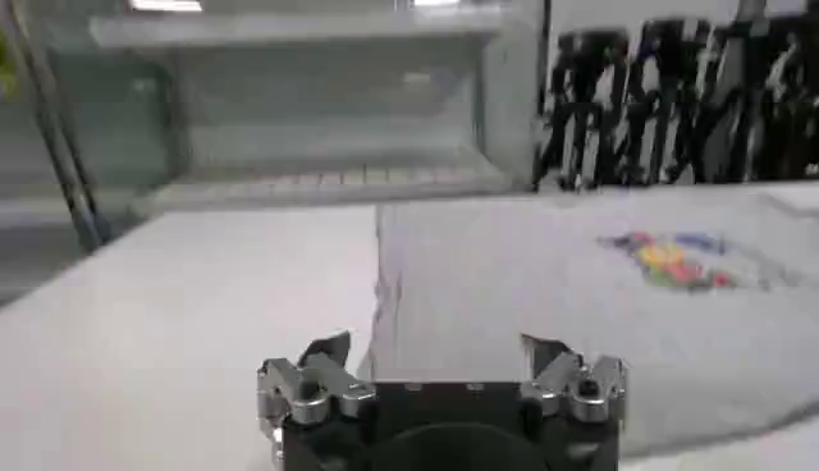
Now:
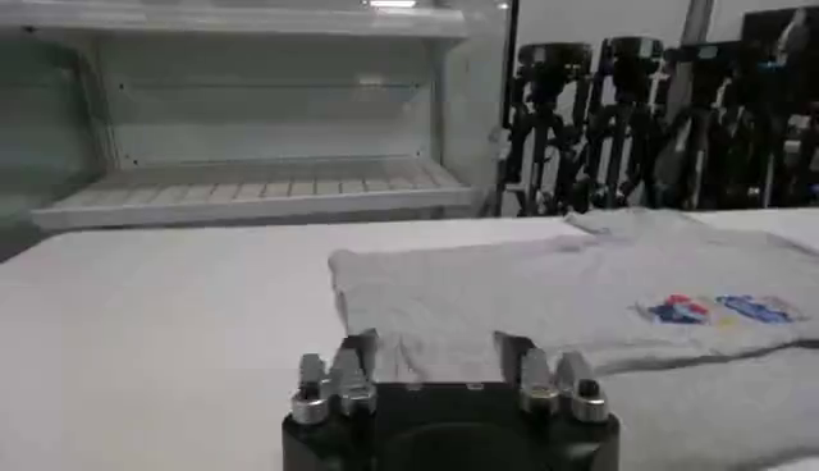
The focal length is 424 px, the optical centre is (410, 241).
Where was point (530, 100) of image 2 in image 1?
[569, 87]
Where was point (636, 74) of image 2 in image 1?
[681, 56]
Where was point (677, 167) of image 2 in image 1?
[727, 147]
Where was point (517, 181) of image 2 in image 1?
[558, 166]
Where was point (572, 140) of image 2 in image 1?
[612, 124]
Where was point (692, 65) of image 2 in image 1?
[744, 43]
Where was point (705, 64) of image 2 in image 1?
[756, 42]
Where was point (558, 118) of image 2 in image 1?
[598, 103]
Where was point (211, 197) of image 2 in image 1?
[275, 189]
